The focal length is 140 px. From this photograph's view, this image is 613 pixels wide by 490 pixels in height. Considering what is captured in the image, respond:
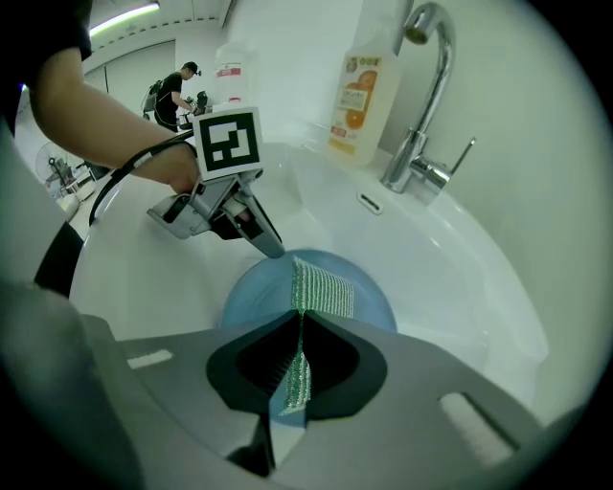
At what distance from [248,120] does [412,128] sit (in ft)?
0.740

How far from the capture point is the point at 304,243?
0.298m

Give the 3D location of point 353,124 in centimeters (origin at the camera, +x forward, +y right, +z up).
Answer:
(20.7, 8.3, 20.6)

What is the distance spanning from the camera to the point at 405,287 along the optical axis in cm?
20.1

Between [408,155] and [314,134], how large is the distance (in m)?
0.282

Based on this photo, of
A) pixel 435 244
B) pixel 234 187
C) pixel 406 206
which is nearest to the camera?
pixel 234 187

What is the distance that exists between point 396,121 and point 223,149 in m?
0.315

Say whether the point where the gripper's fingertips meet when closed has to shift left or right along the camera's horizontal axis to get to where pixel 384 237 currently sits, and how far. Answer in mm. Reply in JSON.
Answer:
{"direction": "right", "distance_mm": 134}

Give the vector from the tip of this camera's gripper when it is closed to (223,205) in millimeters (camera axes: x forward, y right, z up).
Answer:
(42, -87, 95)

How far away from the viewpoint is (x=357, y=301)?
0.215m

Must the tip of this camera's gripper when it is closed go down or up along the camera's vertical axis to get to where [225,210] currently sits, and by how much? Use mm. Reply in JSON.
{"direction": "up", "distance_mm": 90}

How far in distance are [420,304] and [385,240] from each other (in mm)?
119

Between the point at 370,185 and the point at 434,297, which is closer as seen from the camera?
the point at 434,297

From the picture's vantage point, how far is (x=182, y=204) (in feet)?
0.428

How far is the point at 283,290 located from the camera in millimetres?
222

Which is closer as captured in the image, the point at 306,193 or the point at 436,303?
the point at 436,303

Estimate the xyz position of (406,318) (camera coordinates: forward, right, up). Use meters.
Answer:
(0.199, 0.168, -0.129)

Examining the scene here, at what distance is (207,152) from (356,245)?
0.257 m

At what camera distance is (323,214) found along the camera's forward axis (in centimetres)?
31.3

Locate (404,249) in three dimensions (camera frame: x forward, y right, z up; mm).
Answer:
(197, 150, -11)

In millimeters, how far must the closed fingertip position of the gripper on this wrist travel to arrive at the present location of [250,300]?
119

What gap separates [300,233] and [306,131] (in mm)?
334

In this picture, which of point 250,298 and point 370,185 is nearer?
point 250,298

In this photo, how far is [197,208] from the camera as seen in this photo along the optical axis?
0.124m

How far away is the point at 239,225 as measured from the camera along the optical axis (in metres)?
0.163

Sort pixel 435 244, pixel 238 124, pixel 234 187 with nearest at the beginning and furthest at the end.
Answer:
pixel 238 124 < pixel 234 187 < pixel 435 244

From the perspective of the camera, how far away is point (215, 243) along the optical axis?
9.85 inches
